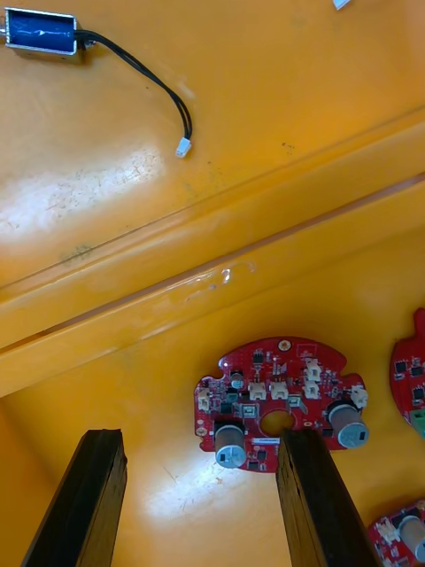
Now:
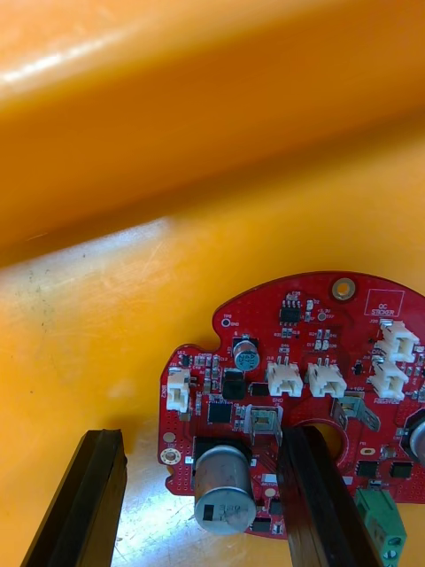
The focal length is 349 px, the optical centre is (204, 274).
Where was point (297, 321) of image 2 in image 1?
[262, 362]
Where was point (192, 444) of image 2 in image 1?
[212, 425]
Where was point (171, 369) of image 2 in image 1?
[199, 389]
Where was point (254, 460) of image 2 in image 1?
[246, 431]
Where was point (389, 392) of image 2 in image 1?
[310, 395]
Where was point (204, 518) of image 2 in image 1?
[221, 460]
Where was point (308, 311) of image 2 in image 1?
[267, 357]
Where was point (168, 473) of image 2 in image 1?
[200, 440]
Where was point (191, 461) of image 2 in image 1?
[212, 433]
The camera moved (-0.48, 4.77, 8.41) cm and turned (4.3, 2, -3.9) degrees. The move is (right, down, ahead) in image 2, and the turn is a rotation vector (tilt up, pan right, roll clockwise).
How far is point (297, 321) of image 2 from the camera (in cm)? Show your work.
Match in image 1: (262, 362)
Lens distortion: small
Corrected for the turn = (262, 362) rotated by (-4.3, -2, 3.9) degrees = (244, 393)
Parallax in y = 393 − 321 = 72 px
Pixels from centre = 393 − 274 = 119 px
Depth = (focal length × move down − pixels from centre × move ahead) / parallax = (349 × 4.77 − 119 × 8.41) / 72 = (1664.73 − 1000.79) / 72 = 663.94 / 72 = 9.2 cm
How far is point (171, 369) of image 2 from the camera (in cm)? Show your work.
Match in image 1: (199, 389)
Lens distortion: small
Corrected for the turn = (199, 389) rotated by (-4.3, -2, 3.9) degrees = (178, 418)
Parallax in y = 418 − 369 = 49 px
Pixels from centre = 418 − 274 = 144 px
Depth = (focal length × move down − pixels from centre × move ahead) / parallax = (349 × 4.77 − 144 × 8.41) / 49 = (1664.73 − 1211.04) / 49 = 453.69 / 49 = 9.3 cm
